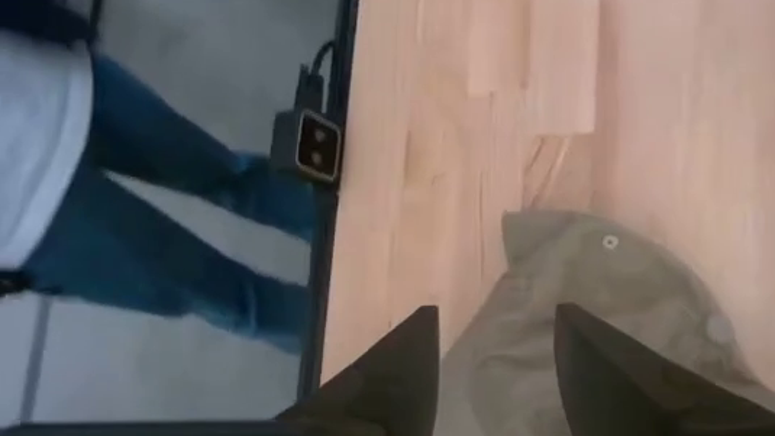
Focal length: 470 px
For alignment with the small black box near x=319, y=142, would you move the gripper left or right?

left

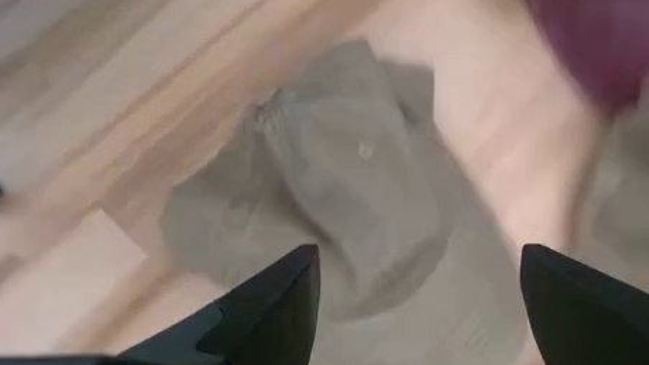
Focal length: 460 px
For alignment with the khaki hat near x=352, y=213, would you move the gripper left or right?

left

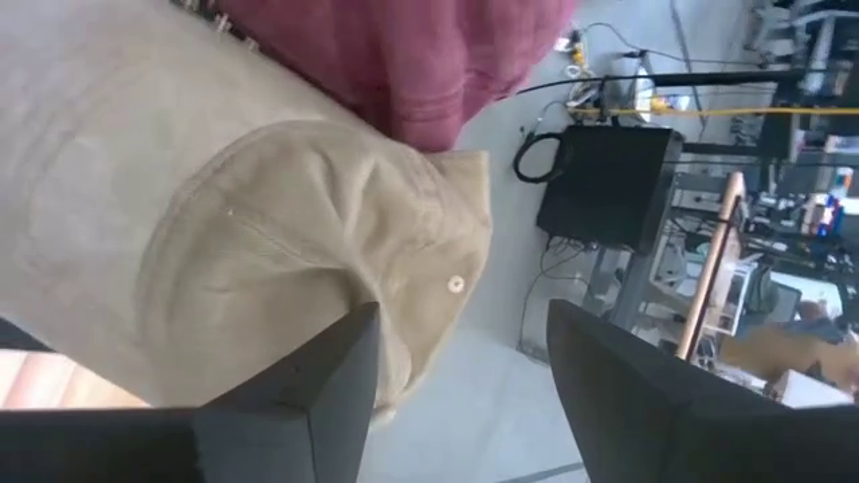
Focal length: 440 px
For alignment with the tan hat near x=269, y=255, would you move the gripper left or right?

left

